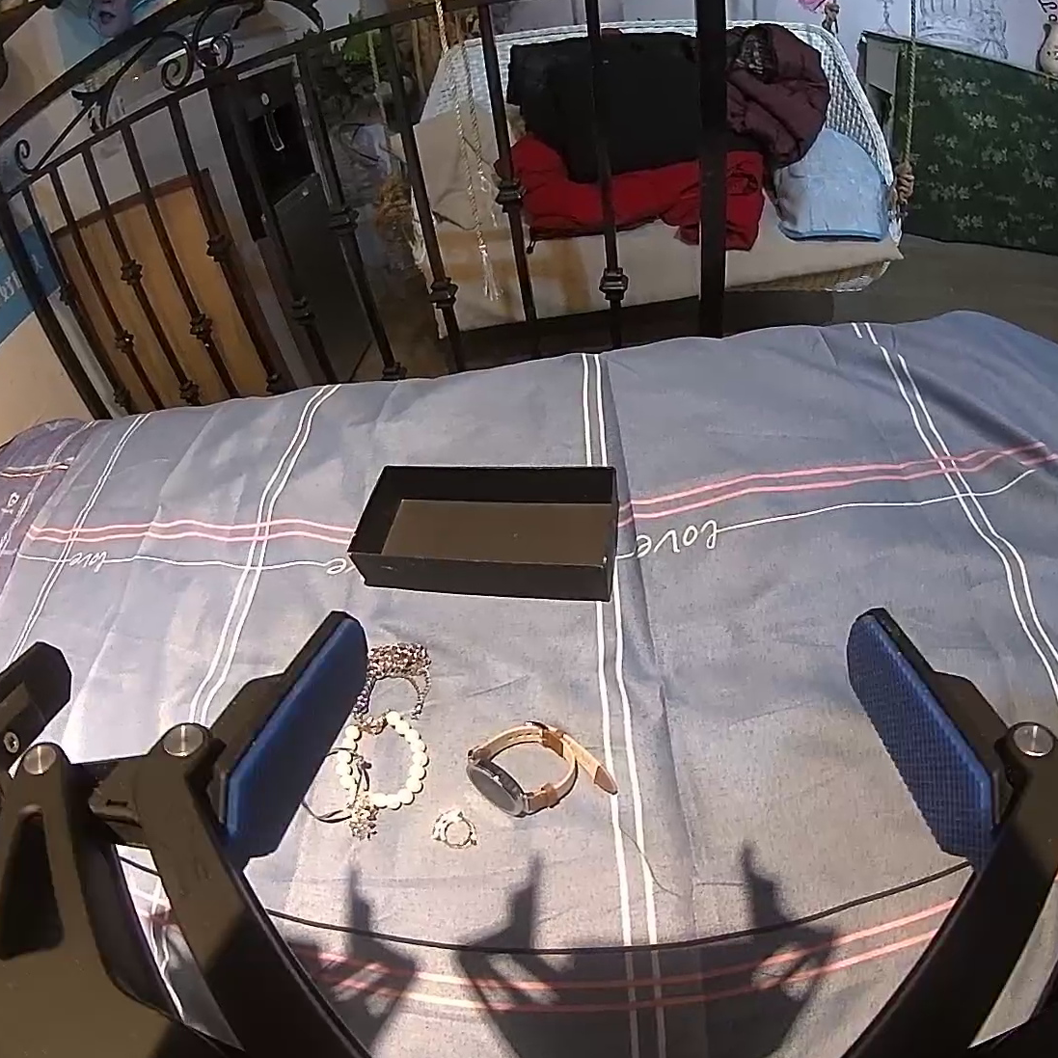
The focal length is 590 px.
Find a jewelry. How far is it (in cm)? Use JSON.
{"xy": [451, 827], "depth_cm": 29.0}
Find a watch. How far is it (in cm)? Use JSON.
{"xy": [495, 783], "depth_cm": 30.8}
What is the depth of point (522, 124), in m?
1.315
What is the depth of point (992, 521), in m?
0.406
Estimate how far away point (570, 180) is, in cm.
118.9
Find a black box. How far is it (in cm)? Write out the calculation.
Pixel: (451, 531)
Edge pixels: (357, 527), (615, 534)
Span in the image = sqrt((615 - 357)**2 + (534 - 527)**2) = 258 px
Physical span ~ 20.8 cm
Distance from the camera = focal length * physical span / span in the image = 590 * 20.8 / 258 = 47.6 cm
